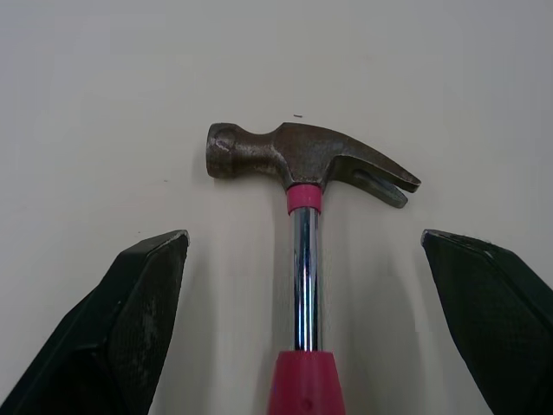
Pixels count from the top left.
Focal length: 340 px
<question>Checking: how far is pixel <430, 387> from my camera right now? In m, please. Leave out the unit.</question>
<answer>0.102</answer>
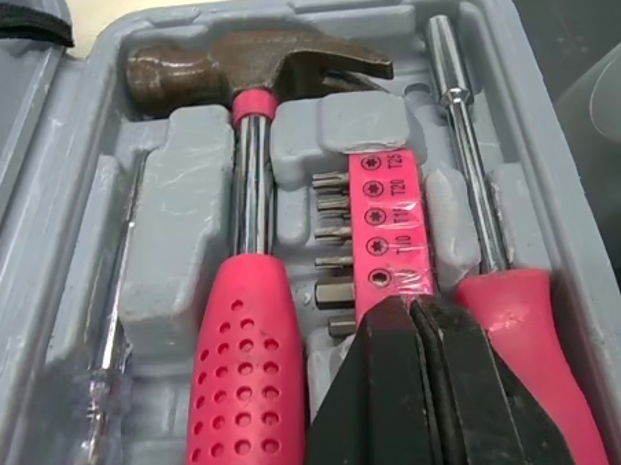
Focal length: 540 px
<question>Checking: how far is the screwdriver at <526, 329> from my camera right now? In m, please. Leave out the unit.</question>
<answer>0.091</answer>
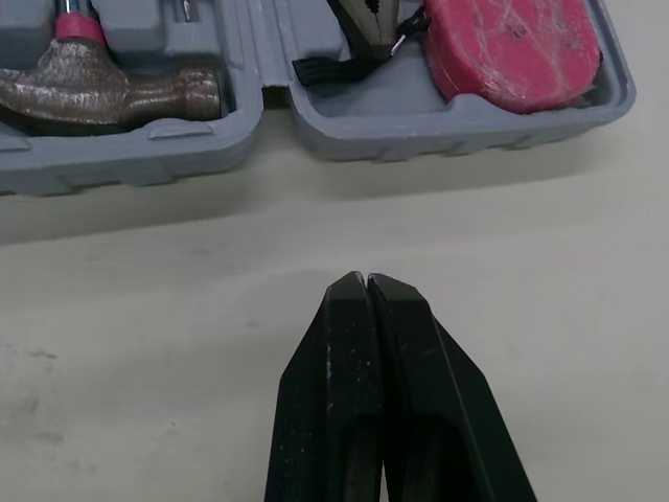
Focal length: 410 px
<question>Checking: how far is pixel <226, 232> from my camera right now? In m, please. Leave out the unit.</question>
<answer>0.119</answer>
